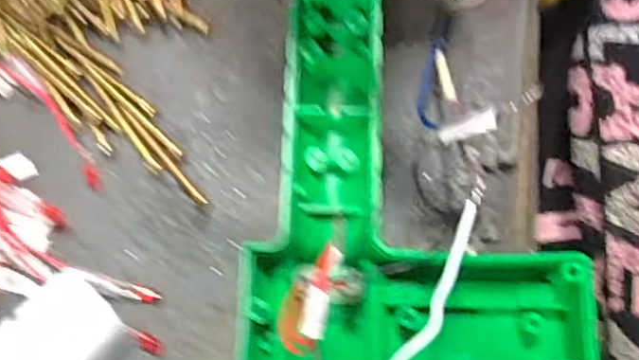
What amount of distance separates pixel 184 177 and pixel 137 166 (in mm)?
22

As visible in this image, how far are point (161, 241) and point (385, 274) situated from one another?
9.0cm

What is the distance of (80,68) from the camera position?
26.0 centimetres

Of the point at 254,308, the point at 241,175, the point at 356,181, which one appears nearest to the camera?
the point at 254,308

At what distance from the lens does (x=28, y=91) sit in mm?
257

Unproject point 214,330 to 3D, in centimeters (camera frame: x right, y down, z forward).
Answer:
(-4.0, 5.7, 22.8)

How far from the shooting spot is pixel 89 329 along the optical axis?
20.8 centimetres

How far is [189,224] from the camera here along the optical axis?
240mm

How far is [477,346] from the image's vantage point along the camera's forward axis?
0.22 metres

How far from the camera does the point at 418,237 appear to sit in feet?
0.79

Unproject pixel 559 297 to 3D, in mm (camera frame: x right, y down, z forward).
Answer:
(86, 42, 217)

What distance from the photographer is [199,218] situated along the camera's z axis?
240 millimetres

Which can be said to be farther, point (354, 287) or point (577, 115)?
point (577, 115)

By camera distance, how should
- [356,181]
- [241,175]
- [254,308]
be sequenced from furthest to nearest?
[241,175] > [356,181] > [254,308]

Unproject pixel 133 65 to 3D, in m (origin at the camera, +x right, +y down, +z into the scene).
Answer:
(-0.080, -0.049, 0.260)

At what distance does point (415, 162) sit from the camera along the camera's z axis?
24.9cm

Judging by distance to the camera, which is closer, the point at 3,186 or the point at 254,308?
the point at 254,308

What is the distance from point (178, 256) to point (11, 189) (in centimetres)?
7.2

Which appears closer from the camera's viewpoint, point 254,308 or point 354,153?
point 254,308

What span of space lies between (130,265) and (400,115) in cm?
12.7

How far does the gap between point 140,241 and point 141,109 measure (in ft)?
0.18

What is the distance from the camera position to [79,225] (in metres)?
0.24

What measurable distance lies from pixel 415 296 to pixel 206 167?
0.322 ft
